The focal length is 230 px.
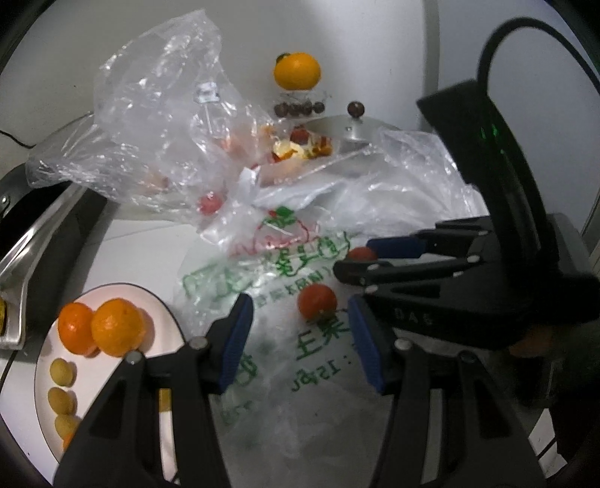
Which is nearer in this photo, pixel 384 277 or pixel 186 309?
pixel 384 277

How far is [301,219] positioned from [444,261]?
4.93 inches

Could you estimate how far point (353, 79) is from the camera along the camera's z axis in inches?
20.68

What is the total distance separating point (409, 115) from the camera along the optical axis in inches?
26.45

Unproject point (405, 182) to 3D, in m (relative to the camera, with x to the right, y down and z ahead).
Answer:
(0.098, -0.055, 0.192)

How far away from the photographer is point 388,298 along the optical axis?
0.095 metres

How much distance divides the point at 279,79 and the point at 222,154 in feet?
0.898

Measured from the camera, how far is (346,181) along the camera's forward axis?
0.659 ft

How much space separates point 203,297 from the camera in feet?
0.539

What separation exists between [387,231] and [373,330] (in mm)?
156

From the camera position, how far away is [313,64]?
0.358 m

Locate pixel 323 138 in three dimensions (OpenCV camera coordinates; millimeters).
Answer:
(37, -157, 320)

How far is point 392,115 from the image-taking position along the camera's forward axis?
650 mm

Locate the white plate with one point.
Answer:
[108,295]

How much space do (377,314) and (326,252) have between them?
0.113 meters

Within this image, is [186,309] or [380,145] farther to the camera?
[380,145]

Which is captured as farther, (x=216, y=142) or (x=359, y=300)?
(x=216, y=142)

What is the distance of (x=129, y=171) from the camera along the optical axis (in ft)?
0.764
